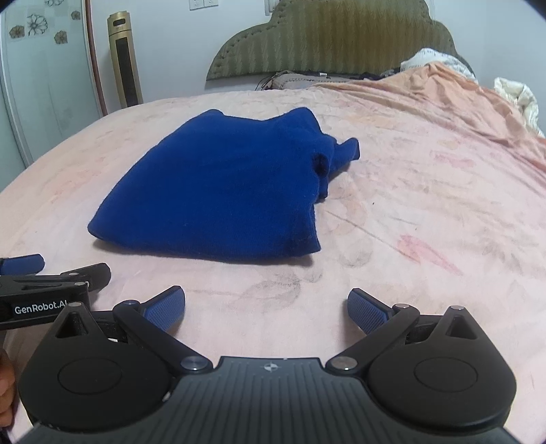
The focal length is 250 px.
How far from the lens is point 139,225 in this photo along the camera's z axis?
191 millimetres

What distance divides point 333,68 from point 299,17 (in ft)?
1.341

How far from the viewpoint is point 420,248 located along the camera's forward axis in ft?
0.603

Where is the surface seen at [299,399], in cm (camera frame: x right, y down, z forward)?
(0.6, 3.7, 4.4)

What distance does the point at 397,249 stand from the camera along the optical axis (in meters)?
0.185

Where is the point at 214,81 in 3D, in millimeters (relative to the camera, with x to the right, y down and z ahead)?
(-363, -887, 1408)

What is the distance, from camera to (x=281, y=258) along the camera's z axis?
0.184 m

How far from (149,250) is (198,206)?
5.6 centimetres

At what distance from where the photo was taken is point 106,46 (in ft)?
3.593

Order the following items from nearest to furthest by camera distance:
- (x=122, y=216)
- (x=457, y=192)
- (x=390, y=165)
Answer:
1. (x=122, y=216)
2. (x=457, y=192)
3. (x=390, y=165)

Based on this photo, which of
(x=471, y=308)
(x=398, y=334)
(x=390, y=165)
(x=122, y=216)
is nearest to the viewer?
(x=398, y=334)

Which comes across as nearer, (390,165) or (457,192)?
(457,192)

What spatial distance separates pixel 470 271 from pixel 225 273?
0.637 ft

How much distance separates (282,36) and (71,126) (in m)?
1.346

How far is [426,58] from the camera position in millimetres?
663

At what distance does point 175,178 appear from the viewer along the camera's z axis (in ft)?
0.757

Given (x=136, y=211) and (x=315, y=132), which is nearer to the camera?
(x=136, y=211)

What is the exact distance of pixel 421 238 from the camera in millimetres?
192

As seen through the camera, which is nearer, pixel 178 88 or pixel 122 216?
pixel 122 216

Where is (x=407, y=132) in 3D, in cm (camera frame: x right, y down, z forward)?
(24.4, -16.3, 39.9)

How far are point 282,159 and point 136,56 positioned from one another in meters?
1.660

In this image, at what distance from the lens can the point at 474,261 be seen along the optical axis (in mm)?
166

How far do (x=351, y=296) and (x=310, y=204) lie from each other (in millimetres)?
72
